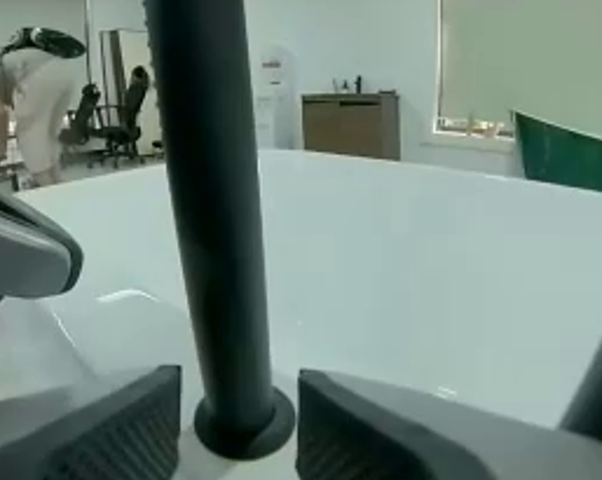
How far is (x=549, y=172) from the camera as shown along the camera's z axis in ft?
7.757

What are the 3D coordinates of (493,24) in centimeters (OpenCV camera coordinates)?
(183.2, -186.6, 275.1)

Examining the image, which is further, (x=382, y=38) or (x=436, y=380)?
(x=382, y=38)

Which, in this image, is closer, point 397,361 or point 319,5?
point 397,361

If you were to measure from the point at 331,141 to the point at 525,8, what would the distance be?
2178 millimetres

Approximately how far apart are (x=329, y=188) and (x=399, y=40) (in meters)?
3.058

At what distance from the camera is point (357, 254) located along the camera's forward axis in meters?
0.865

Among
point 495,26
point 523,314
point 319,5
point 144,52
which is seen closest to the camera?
point 523,314

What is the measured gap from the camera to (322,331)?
898mm

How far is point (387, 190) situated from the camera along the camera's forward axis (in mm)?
818

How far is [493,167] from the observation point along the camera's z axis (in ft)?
10.263

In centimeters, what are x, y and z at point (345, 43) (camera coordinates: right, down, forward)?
(53.6, -205.3, 341.3)

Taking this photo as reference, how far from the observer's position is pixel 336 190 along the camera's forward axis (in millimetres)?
870

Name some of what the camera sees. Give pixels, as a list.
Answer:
- rod (219, 183)

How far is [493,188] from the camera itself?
28.03 inches

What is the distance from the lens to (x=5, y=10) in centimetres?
295.8

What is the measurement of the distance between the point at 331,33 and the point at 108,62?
3207mm

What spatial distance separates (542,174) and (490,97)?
1.027m
